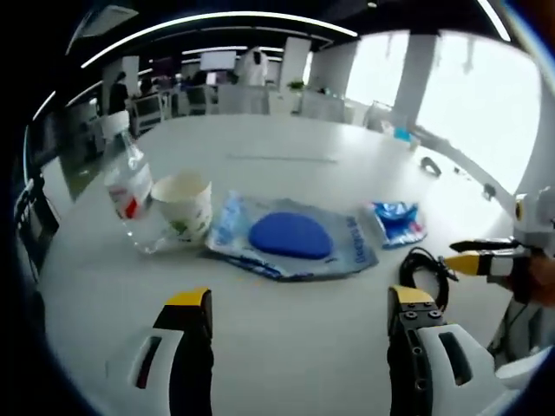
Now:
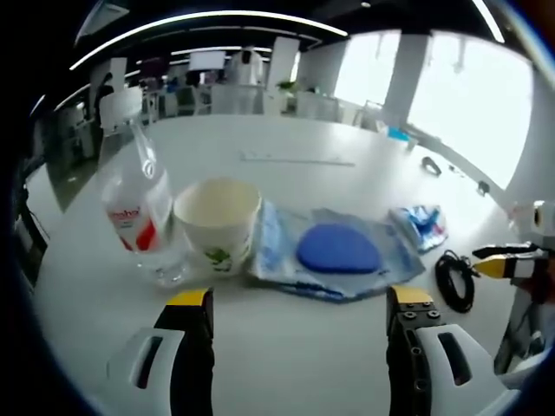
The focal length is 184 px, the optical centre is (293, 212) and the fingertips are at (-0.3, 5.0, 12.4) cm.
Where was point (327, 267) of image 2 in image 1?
[272, 248]
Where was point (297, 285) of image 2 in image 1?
[241, 259]
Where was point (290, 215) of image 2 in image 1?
[253, 203]
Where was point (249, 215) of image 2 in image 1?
[196, 195]
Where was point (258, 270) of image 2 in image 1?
[211, 243]
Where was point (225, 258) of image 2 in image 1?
[184, 230]
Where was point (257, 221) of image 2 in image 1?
[220, 206]
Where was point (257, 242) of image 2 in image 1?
[215, 222]
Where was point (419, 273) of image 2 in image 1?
[372, 265]
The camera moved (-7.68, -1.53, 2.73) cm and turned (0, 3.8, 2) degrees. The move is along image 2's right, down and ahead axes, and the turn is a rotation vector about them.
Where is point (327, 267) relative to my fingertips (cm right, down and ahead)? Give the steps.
Match in image 1: (272, 248)
Lens distortion: small
Without the rotation = (272, 248) rotated by (0, -3.8, -2) degrees = (261, 249)
Shift in x = 261 - 327 = -66 px
Pixels from centre = 261 - 293 = -32 px
Depth = (focal length * move right - pixels from centre * move ahead) / shift = (184 * (-7.68) - (-32) * 2.73) / (-66) = (-1413.12 - (-87.36)) / (-66) = -1325.76 / (-66) = 20.1 cm
Right of the camera: about 3.8 cm
Down from the camera: about 6.2 cm
From the fingertips = (right, down, depth) - fingertips = (3.8, 6.2, 20.1) - (-0.3, 5.0, 12.4) = (4.1, 1.2, 7.7) cm
Between the fingers? no
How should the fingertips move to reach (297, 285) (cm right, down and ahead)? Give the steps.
Match in image 1: (241, 259)
Lens distortion: small
Without the rotation = (241, 259) rotated by (0, -3.8, -2) degrees = (229, 262)
Shift in x = 229 - 297 = -68 px
Pixels from centre = 229 - 293 = -64 px
Depth = (focal length * move right - pixels from centre * move ahead) / shift = (184 * (-7.68) - (-64) * 2.73) / (-68) = (-1413.12 - (-174.72)) / (-68) = -1238.4 / (-68) = 18.2 cm
Right of the camera: about 0.4 cm
Down from the camera: about 7.7 cm
From the fingertips = (right, down, depth) - fingertips = (0.4, 7.7, 18.2) - (-0.3, 5.0, 12.4) = (0.7, 2.7, 5.8) cm
Between the fingers? no
